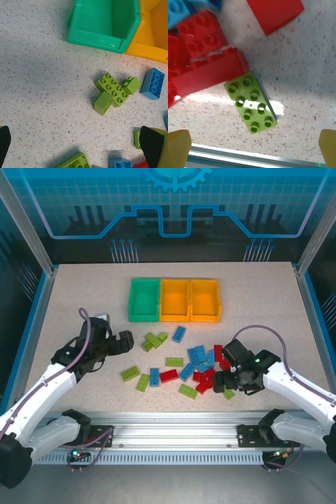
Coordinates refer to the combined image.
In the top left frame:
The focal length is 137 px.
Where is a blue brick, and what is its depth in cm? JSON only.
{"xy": [153, 83], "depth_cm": 28.7}
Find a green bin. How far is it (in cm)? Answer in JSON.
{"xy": [101, 21], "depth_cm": 31.8}
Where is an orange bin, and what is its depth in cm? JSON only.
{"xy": [157, 31], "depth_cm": 34.7}
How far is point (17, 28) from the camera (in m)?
0.260
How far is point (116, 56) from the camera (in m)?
0.307
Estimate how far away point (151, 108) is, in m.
0.296
